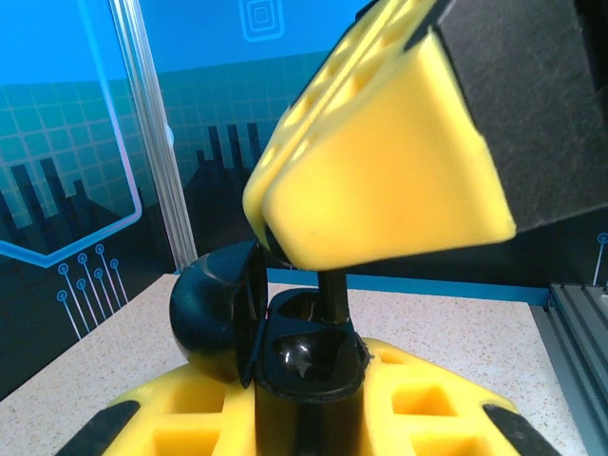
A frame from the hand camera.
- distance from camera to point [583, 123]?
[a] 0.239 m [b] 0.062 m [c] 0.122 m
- [b]
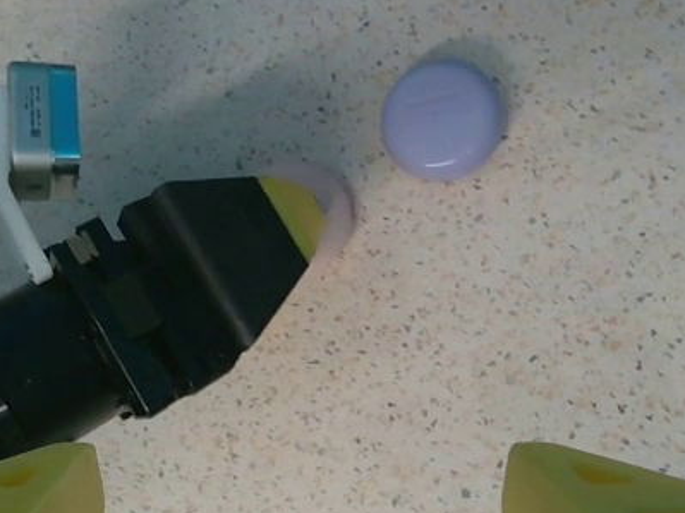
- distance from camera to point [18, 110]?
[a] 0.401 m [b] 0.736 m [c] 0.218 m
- [c]
